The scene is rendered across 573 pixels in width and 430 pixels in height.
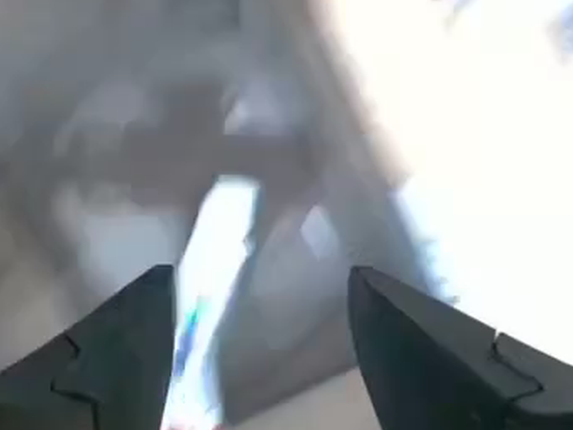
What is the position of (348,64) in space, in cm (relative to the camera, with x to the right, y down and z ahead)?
(2.3, -5.6, 20.7)

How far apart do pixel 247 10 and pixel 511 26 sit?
102 millimetres

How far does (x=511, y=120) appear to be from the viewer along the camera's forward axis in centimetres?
22.5

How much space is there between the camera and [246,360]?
0.715 ft

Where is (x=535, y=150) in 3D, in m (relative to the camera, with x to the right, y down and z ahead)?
(0.098, -0.026, 0.230)

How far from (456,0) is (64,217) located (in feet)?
0.55

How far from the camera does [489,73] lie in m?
0.22

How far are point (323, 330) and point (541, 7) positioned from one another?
15.1 cm

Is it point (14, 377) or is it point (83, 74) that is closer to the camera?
point (14, 377)

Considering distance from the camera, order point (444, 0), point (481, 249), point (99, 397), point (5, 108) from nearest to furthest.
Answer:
point (99, 397), point (5, 108), point (444, 0), point (481, 249)

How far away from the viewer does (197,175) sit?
19.8 centimetres

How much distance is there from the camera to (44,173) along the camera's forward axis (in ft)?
0.61

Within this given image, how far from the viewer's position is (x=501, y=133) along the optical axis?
226 millimetres

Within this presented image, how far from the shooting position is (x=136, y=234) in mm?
198

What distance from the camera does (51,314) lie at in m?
0.20

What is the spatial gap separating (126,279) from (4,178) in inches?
2.28

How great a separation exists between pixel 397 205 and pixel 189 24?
0.346 feet

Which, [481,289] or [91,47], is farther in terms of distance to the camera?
[481,289]

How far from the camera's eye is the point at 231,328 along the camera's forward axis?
21.4 cm

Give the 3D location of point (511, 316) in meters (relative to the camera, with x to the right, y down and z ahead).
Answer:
(0.093, 0.043, 0.243)

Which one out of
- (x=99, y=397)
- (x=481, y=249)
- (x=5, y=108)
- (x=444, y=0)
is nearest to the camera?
(x=99, y=397)

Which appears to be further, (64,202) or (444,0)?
(444,0)

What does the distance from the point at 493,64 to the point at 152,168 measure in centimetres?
13.7
